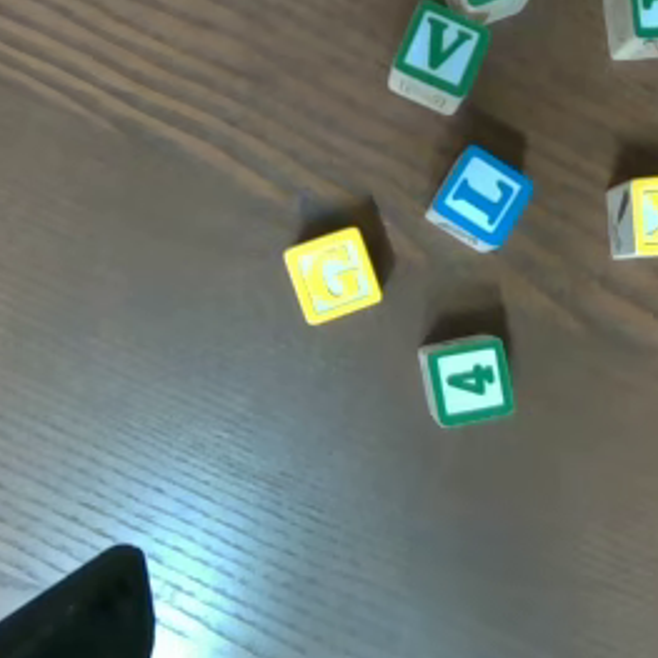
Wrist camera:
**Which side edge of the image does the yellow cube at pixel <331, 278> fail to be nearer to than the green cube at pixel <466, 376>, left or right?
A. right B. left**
A

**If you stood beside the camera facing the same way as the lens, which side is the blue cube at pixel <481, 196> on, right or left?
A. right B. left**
A

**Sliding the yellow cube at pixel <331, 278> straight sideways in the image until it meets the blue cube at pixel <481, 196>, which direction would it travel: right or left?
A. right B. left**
A

